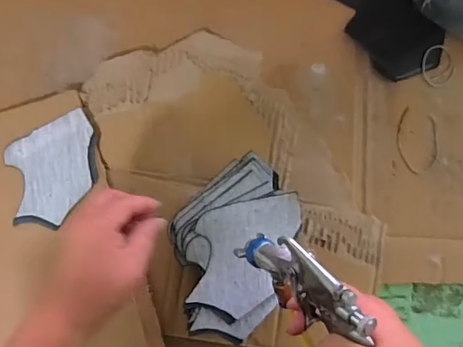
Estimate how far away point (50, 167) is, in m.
0.549
